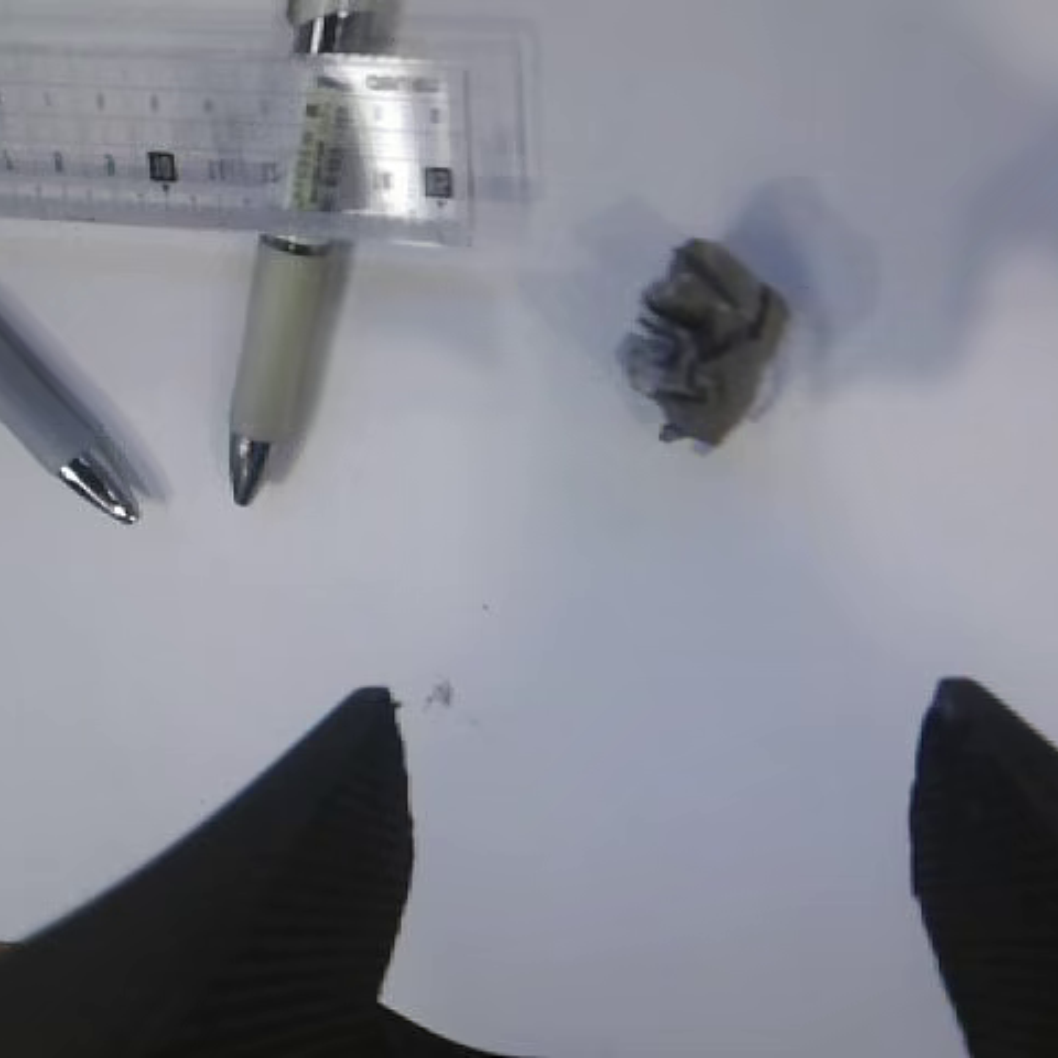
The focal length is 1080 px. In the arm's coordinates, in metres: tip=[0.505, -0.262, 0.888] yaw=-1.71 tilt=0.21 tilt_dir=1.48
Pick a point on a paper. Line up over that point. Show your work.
Paper: pixel (708, 336)
Going straight down, the gripper lands at: (743, 428)
Error right in the picture: about -0.003 m
Error up in the picture: about 0.025 m
Picture right, in the arm's axes = (cos(yaw), sin(yaw)) = (cos(-1.71), sin(-1.71)) = (-0.139, -0.990)
Picture up, in the arm's axes = (-sin(yaw), cos(yaw)) = (0.990, -0.139)
Move = error right * picture right + error up * picture up = -0.003 * (-0.139, -0.990) + 0.025 * (0.990, -0.139) = (0.025, -0.001) m
New position = tip + move = (0.505, -0.262) + (0.025, -0.001) = (0.530, -0.263) m
Distance to move = sqrt(0.025^2 + (-0.001)^2) = 0.025 m
Already lined up (within 0.02 m)? 0.025 >= 0.02, so no
